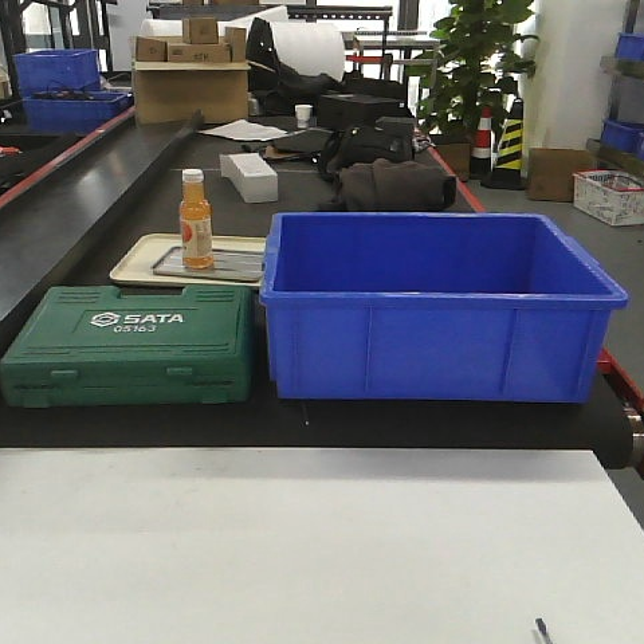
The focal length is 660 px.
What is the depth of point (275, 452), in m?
0.912
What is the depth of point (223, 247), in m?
1.471
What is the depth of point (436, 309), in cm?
85.9
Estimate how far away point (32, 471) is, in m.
0.882
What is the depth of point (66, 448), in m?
0.923
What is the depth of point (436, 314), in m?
0.871
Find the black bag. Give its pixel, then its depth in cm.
(391, 138), 213.6 cm
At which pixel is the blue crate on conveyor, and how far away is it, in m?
(62, 112), 3.060 m
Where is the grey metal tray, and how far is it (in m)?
(228, 266), 1.375 m
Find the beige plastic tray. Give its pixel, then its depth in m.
(136, 264), 1.383 m
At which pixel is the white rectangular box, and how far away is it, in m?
(256, 183), 1.765 m
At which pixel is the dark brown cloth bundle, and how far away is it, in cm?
(376, 185), 157.2 cm
